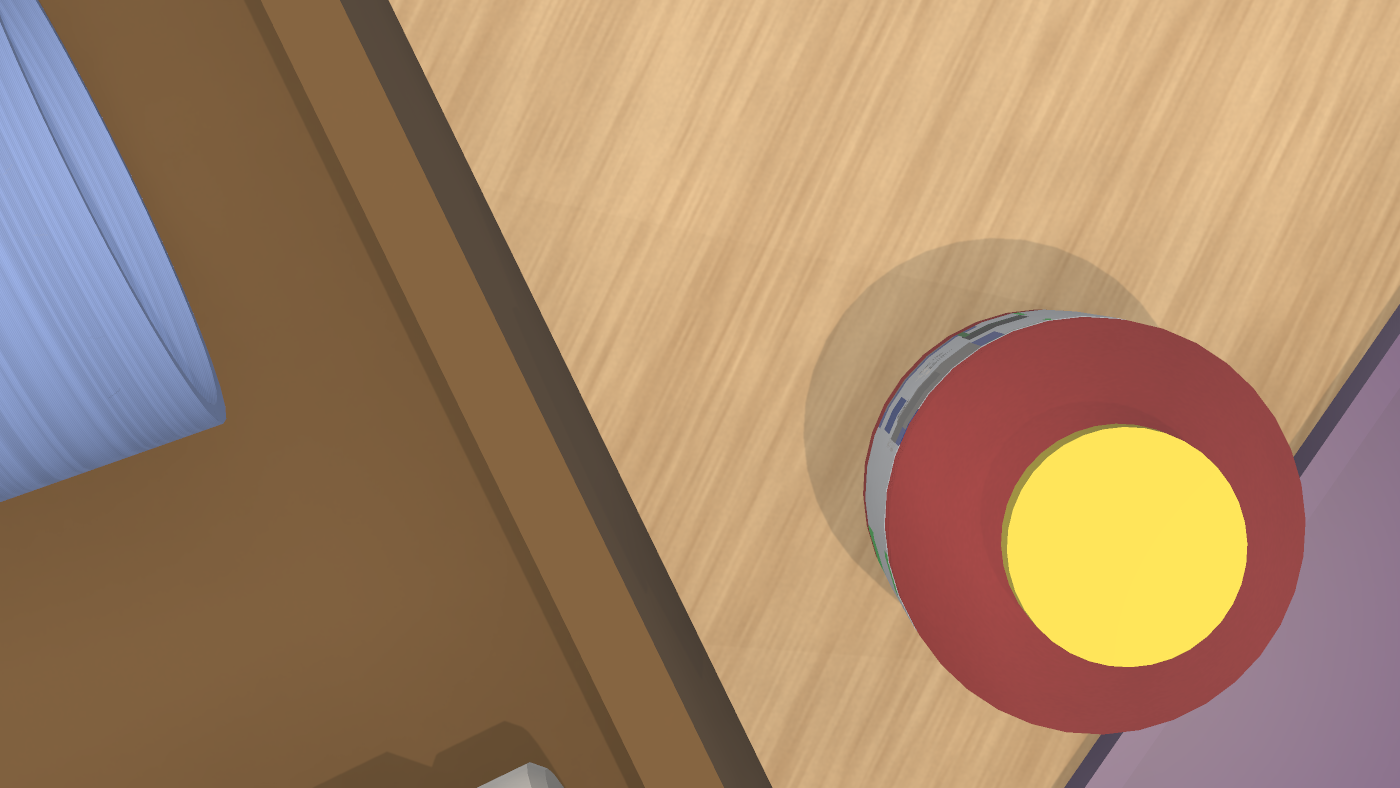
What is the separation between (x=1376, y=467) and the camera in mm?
829

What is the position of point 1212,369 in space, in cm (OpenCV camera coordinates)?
(6.8, -0.3, 71.2)

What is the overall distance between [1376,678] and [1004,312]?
8.1cm

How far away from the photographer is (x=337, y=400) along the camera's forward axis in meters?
0.829

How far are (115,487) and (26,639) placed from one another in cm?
2.7

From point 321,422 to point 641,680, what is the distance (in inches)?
6.96

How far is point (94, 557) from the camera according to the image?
83.0 centimetres

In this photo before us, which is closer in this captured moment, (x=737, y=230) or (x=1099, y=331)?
(x=1099, y=331)

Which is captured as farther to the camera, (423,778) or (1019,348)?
(423,778)

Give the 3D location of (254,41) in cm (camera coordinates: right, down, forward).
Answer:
(-6.9, -5.5, 82.8)

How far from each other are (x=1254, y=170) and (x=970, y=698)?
0.093 m

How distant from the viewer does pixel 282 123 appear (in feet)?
2.716

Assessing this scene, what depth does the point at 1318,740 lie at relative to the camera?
83.0cm

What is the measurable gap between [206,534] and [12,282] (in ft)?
0.303

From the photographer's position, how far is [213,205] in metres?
0.828

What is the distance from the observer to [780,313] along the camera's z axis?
832 millimetres

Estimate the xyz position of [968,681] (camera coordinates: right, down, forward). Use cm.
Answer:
(3.6, 3.8, 71.6)

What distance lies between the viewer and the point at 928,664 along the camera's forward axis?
833 millimetres

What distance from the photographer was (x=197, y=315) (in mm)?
829

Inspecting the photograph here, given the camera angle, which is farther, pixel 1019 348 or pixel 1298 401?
pixel 1298 401

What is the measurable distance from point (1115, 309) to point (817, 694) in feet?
0.249
